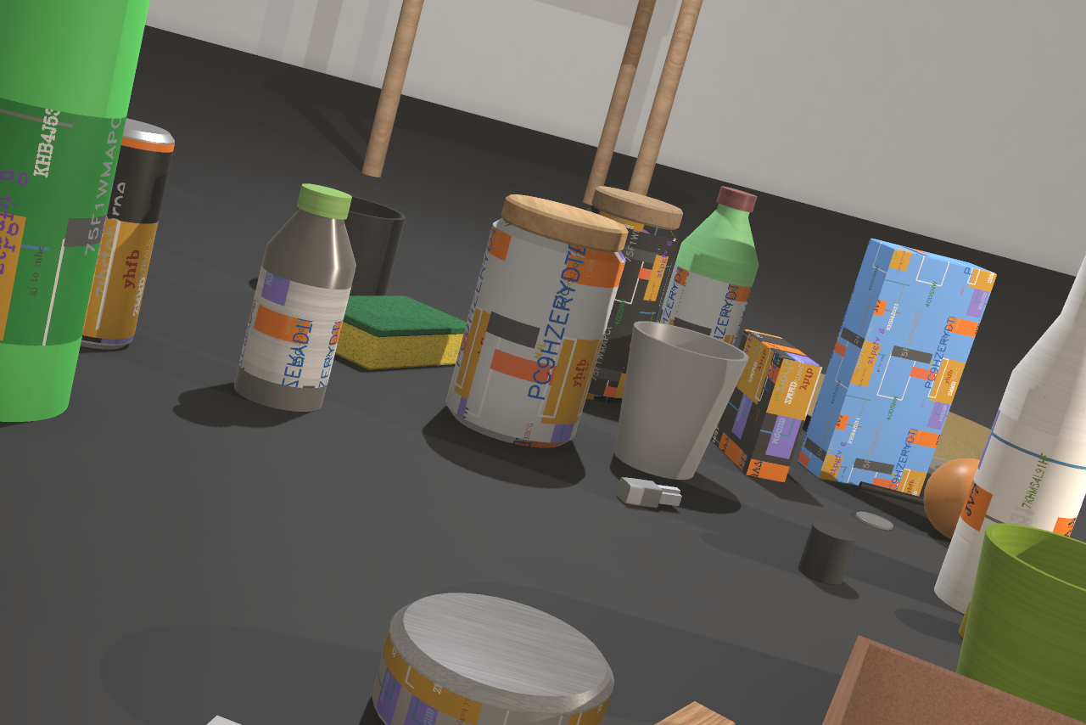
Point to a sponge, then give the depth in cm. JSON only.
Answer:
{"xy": [398, 334], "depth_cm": 96.0}

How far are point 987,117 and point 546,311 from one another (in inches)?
138.04

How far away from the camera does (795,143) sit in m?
3.998

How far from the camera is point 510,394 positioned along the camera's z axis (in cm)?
86.1

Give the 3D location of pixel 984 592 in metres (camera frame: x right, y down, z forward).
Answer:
(0.193, 0.100, 0.601)

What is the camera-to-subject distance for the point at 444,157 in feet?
8.163

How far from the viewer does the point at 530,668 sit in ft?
1.602

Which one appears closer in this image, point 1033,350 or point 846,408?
point 1033,350

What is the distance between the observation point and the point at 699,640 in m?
0.647

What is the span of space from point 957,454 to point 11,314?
0.816 meters

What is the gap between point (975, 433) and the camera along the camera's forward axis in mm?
1267

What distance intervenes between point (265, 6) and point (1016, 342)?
2400mm

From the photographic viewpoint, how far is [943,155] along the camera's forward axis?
13.284ft

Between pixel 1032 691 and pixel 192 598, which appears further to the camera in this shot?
pixel 1032 691

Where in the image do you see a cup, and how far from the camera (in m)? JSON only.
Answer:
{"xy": [674, 397], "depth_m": 0.873}

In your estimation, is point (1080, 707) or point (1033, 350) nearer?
point (1080, 707)

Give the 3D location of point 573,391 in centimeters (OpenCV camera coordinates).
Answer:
(1.9, 1.9, 87.5)

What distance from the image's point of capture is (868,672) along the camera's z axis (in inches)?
20.15

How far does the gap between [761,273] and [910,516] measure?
1158 millimetres
